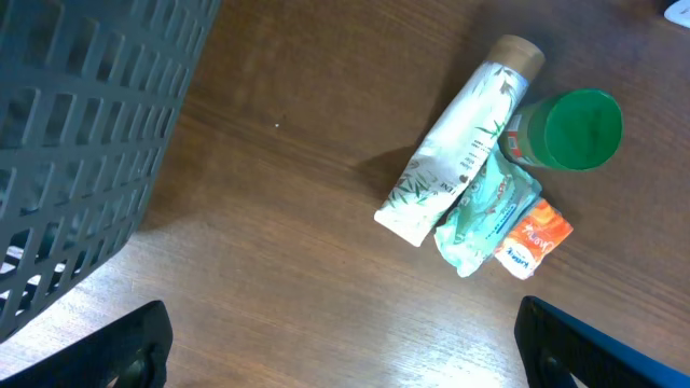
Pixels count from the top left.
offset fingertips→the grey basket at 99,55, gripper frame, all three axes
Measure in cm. Looks like 12.2 centimeters left, 5.9 centimeters up and 11.4 centimeters forward.
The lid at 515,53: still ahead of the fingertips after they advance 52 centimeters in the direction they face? no
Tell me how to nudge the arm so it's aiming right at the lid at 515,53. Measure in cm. I'd say 15.0 centimeters right and 4.9 centimeters up.
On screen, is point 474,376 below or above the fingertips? Point 474,376 appears below the fingertips in the image.
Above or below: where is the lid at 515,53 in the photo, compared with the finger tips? The lid at 515,53 appears above the finger tips in the photo.
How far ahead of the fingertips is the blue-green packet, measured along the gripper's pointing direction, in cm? About 22.8 centimeters, forward only.
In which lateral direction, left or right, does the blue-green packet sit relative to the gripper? From what I can see, right.
